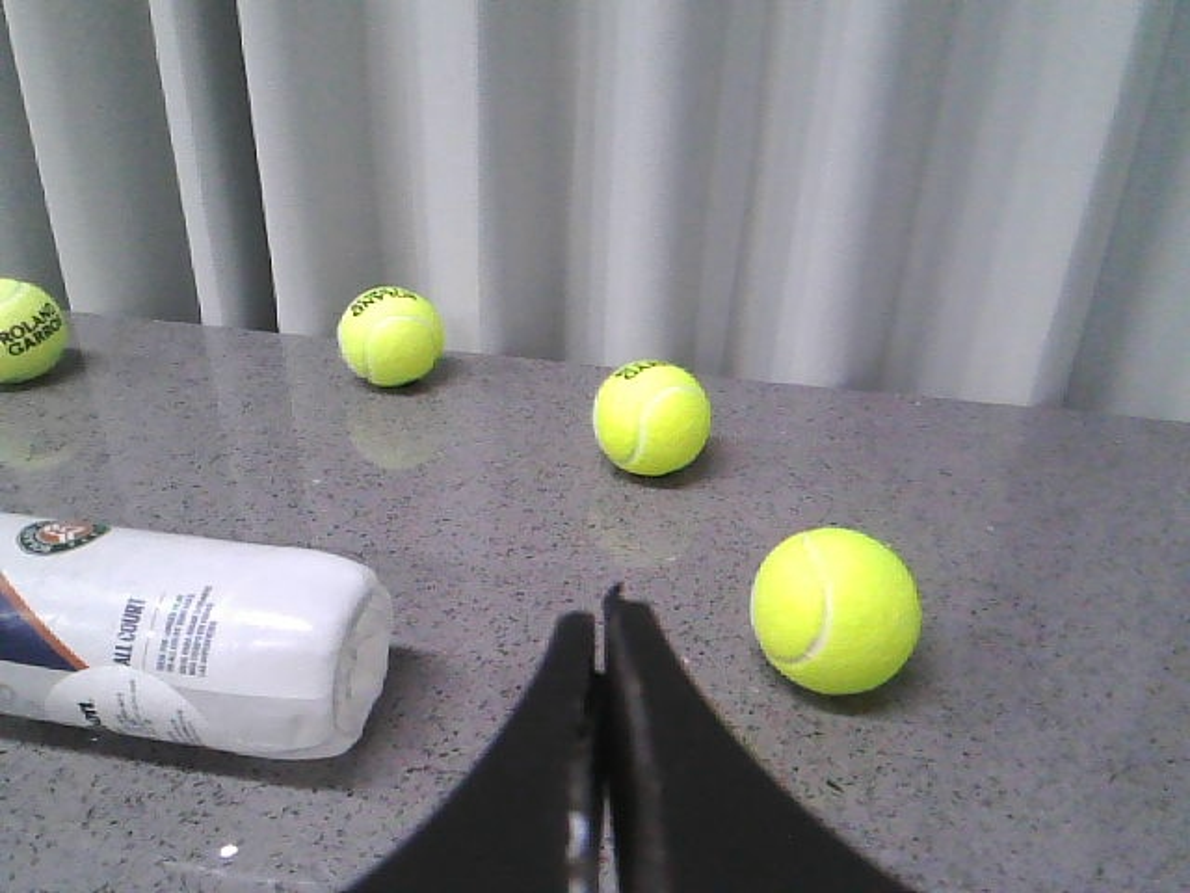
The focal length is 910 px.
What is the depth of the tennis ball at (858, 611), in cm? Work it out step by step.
Real span ≈ 6.5 cm
Endpoints: (752, 611), (919, 611)
Apparent span = 919 - 752 = 167 px
Distance from the camera = focal length * real span / apparent span = 910 * 6.5 / 167 = 35.4 cm
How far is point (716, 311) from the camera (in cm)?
68.4
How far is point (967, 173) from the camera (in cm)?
61.3
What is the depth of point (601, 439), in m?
0.523
